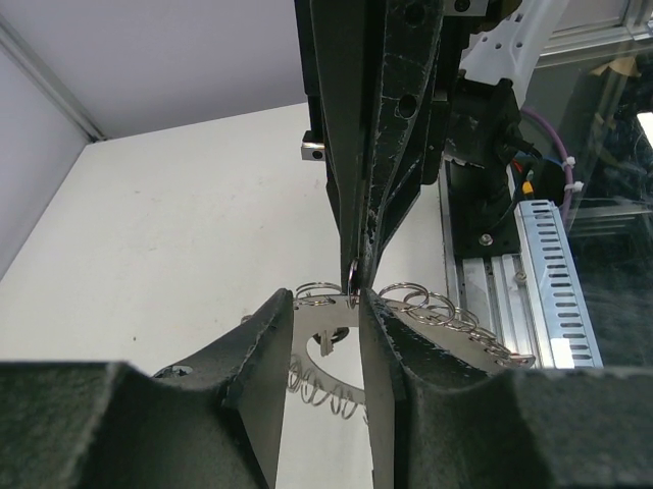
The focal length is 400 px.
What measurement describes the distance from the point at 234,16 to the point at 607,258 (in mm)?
635

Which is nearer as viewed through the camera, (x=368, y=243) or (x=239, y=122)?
(x=368, y=243)

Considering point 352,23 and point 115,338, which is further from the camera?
point 115,338

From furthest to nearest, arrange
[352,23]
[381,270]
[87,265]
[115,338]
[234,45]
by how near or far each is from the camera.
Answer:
1. [234,45]
2. [87,265]
3. [115,338]
4. [381,270]
5. [352,23]

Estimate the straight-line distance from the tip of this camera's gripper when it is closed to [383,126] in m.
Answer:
0.073

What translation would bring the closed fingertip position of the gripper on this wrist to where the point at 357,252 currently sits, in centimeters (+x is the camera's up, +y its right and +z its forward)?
(1.6, 1.3, 2.3)

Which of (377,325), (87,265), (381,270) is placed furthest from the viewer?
(87,265)

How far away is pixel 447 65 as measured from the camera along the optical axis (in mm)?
187

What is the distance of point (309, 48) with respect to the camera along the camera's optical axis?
177mm

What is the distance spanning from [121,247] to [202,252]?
0.152 metres

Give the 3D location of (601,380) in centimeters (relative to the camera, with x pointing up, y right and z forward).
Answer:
(-1.1, 2.3, 3.3)

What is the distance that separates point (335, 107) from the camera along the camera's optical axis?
0.166 m

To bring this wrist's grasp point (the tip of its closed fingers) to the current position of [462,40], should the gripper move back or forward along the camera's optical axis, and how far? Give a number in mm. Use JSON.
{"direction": "forward", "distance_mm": 27}

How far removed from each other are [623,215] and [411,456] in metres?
0.474

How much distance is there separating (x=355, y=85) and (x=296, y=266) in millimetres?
355

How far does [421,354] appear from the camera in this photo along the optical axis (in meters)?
0.086

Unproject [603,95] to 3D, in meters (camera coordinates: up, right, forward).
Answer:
(0.205, 0.369, 0.527)

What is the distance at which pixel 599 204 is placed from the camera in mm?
436

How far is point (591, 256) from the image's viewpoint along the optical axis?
1.334 ft

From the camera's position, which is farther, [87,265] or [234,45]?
[234,45]

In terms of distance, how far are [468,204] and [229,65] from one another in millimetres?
510

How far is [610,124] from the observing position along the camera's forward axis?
1.621 ft

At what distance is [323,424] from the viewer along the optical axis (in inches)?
15.16

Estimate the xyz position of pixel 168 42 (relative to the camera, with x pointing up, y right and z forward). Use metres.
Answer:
(0.362, -0.277, 0.695)

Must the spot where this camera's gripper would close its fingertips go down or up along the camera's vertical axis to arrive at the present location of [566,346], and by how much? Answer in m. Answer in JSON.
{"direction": "down", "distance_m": 0.073}

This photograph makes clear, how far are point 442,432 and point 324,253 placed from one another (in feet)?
1.489

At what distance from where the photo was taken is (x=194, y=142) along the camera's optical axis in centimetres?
72.0
